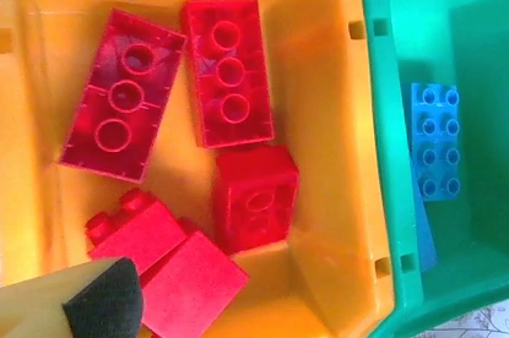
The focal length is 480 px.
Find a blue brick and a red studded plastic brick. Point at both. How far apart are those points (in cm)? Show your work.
Blue brick: at (434, 101), depth ~ 26.0 cm
Red studded plastic brick: at (118, 116), depth ~ 18.8 cm
Gap across the image ~ 14.2 cm
Depth gap = 26.0 - 18.8 = 7.2 cm
Straight-line distance = sqrt(gap across the image**2 + depth gap**2) = sqrt(14.2**2 + 7.2**2) = 15.9 cm
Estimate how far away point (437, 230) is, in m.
0.28
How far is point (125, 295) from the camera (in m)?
0.09
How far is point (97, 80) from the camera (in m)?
0.19
